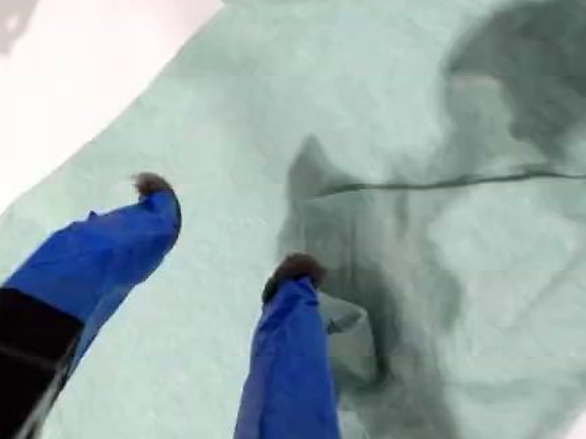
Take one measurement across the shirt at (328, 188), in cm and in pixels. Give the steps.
Actual span ≈ 21.9 cm
Opposite edges: (187, 41), (562, 432)
Span in the image = √((562 - 187)² + (432 - 41)²) = 542 px
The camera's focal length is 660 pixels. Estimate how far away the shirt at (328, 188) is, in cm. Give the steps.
Distance from the camera = focal length · actual span / span in the image = 660 · 21.9 / 542 = 26.7 cm
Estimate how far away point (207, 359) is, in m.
0.31
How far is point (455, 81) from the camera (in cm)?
23.8
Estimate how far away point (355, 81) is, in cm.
25.6
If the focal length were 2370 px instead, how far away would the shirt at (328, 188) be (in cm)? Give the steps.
Distance from the camera = focal length · actual span / span in the image = 2370 · 21.9 / 542 = 95.8 cm
